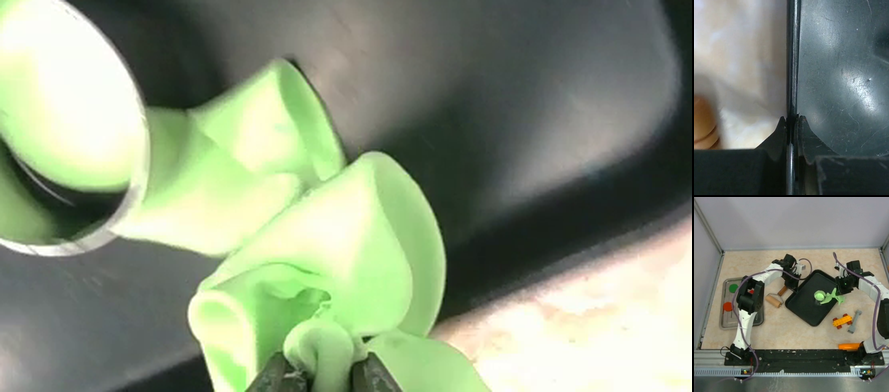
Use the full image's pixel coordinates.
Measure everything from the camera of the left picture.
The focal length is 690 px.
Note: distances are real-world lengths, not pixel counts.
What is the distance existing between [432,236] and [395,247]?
14 millimetres

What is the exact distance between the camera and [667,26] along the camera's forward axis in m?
0.18

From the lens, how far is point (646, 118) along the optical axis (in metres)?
0.18

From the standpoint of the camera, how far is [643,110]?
18.1 centimetres

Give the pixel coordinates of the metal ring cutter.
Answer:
(11, 112)

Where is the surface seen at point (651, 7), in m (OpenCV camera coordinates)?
(0.075, -0.046, 0.175)

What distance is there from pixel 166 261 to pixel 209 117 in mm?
53

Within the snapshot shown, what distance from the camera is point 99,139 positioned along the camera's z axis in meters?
0.19

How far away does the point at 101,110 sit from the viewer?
18.6 centimetres

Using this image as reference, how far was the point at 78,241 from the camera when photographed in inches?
7.13

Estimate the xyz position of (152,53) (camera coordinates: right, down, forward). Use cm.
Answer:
(-5.3, -3.9, 19.6)

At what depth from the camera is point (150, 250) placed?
21.9 cm

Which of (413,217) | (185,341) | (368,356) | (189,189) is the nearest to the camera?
(368,356)

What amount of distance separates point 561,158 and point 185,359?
0.440 feet

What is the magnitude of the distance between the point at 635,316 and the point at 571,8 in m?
0.09

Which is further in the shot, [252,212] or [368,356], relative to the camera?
[252,212]

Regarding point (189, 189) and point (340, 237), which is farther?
point (189, 189)

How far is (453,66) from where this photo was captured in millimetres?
188

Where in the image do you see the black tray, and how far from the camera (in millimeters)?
[563,24], 180 millimeters
